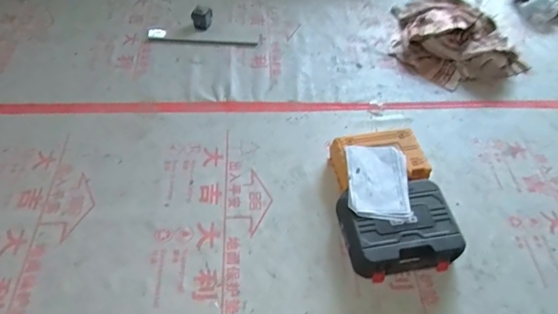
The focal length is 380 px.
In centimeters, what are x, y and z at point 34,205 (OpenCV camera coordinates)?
(-95.9, 19.1, 150.7)

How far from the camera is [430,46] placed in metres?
2.015

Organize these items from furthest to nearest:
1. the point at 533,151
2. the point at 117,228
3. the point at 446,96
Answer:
the point at 446,96 → the point at 533,151 → the point at 117,228

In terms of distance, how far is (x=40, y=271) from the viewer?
132.4 centimetres

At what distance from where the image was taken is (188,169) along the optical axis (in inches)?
64.81

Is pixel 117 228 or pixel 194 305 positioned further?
pixel 117 228

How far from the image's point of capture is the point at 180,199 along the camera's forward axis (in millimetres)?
1558

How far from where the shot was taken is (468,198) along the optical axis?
1.589 m

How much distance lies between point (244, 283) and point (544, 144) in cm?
149.7

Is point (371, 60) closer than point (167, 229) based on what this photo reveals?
No

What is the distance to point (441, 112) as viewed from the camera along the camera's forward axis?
1.877 m

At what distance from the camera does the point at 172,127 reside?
5.811ft

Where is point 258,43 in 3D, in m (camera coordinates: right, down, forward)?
(-0.113, -0.631, 2.131)

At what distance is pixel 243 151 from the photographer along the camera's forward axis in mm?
1682

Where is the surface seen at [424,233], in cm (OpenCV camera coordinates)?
(50.7, 26.7, 133.6)

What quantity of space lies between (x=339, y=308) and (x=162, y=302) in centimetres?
59.9

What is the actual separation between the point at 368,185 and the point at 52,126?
1.427 metres

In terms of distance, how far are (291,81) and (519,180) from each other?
1136 millimetres

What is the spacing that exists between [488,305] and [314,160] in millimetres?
832

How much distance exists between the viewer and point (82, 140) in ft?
5.657

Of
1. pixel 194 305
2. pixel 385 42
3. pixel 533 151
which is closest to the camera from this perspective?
pixel 194 305

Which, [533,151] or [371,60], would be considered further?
[371,60]

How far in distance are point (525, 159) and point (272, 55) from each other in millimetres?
1313
